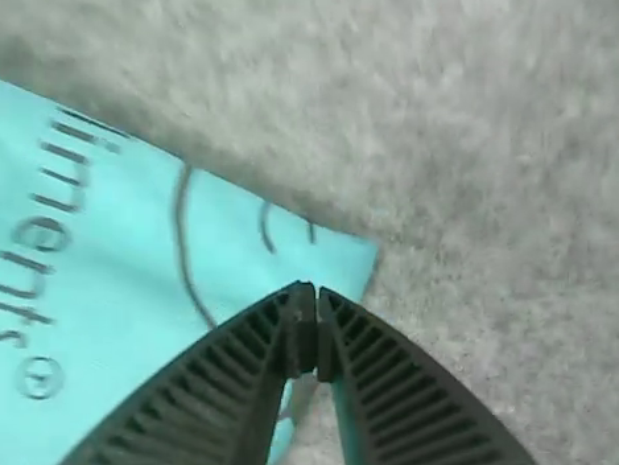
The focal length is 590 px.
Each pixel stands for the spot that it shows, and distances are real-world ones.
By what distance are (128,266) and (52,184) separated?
3.0 centimetres

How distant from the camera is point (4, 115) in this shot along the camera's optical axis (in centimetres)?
16.7

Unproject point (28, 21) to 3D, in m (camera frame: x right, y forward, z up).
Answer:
(-0.081, 0.177, 0.061)

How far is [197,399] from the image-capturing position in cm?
9.3

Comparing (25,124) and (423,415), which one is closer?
(423,415)

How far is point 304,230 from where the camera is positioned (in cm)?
17.8

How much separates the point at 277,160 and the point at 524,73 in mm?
81

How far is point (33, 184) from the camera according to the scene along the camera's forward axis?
17.0cm

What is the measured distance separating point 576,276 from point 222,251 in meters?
0.112

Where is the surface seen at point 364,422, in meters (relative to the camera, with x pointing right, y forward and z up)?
(0.008, 0.088, -0.028)

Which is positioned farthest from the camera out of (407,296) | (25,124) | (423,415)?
(407,296)

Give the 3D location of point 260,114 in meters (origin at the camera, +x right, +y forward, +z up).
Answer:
(-0.015, 0.181, 0.036)

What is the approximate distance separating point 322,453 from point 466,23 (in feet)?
0.468

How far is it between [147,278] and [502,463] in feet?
0.409

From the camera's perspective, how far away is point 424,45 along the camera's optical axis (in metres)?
0.178

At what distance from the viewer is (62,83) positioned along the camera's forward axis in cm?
18.0

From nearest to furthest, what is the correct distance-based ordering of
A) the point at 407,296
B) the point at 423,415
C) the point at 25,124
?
the point at 423,415, the point at 25,124, the point at 407,296

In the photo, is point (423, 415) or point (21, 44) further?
point (21, 44)

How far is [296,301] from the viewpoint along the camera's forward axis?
0.122m

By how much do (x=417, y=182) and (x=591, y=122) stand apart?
0.193 ft

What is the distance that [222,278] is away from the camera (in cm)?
17.9

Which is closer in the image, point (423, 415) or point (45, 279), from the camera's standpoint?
point (423, 415)

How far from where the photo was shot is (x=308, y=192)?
18.4 centimetres
